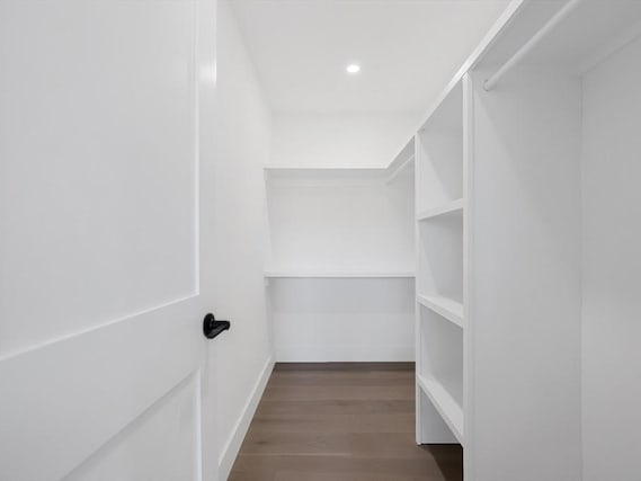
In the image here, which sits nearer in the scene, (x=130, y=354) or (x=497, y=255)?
(x=130, y=354)

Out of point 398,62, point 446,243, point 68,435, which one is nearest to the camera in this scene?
point 68,435

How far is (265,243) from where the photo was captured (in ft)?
9.09

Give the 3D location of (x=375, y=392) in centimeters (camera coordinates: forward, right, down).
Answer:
(241, 43, 119)

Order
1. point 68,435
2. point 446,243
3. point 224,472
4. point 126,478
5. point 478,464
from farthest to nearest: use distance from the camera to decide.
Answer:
point 446,243
point 224,472
point 478,464
point 126,478
point 68,435

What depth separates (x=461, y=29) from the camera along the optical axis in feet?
6.22

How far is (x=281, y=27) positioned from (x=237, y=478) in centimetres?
250

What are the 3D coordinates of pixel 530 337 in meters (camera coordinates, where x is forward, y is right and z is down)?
(1.12, 0.76, 0.35)

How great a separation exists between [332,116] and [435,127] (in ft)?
5.06

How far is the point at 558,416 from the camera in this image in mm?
1123

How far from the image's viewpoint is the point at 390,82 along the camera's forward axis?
98.4 inches

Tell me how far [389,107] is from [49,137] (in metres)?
2.96

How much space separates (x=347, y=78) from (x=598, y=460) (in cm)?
255

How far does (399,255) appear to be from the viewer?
309 centimetres

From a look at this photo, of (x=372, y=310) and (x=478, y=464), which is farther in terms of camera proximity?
(x=372, y=310)

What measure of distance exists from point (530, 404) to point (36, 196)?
1.48 m

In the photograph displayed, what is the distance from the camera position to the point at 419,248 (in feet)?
5.96

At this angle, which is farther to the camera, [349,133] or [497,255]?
[349,133]

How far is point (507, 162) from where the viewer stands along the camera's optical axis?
1139mm

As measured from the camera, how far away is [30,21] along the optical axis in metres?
0.38

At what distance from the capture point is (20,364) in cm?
35

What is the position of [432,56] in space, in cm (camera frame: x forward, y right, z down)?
(216, 78, -128)

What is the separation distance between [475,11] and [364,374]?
273cm
